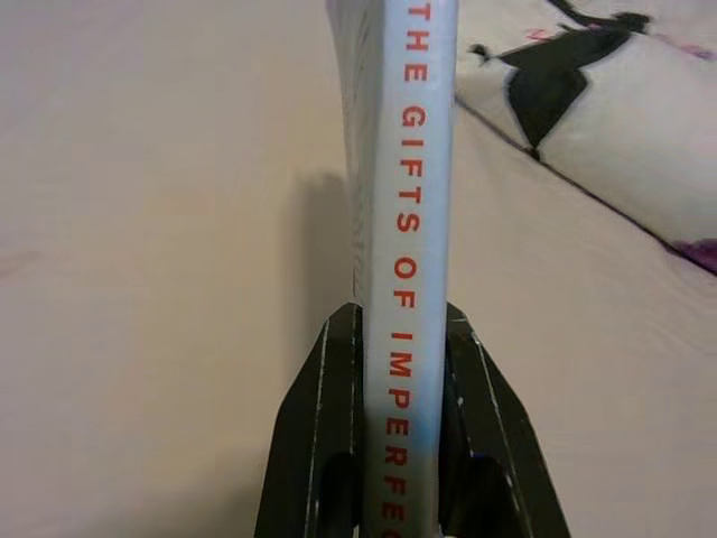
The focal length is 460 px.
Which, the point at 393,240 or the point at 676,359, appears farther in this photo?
the point at 676,359

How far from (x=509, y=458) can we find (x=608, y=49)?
1.425 feet

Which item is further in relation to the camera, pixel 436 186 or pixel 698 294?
pixel 698 294

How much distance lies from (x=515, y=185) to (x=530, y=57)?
0.388 feet

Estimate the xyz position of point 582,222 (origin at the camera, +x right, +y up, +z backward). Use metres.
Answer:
(0.184, 0.041, -0.385)

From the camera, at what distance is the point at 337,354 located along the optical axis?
76mm

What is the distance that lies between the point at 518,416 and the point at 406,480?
0.75 inches

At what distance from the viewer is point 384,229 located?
0.069 metres

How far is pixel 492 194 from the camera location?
37.7 cm

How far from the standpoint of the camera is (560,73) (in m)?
0.394

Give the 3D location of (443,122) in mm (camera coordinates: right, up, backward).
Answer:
(12, 23, -70)

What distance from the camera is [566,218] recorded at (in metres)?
0.383

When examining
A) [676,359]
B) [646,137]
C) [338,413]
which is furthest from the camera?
[646,137]

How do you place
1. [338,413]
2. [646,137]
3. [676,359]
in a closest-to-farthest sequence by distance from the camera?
[338,413] → [676,359] → [646,137]

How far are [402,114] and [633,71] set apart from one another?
405 mm

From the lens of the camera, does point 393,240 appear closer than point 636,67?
Yes

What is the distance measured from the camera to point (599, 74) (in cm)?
38.4

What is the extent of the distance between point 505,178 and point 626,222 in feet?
0.378

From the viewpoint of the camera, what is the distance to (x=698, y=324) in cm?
33.7

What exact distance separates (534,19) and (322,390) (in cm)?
61.0

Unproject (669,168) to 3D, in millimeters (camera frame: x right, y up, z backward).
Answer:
(246, 83, -367)

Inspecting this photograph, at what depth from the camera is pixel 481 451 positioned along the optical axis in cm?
6.1

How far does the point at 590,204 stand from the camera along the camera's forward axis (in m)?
0.407
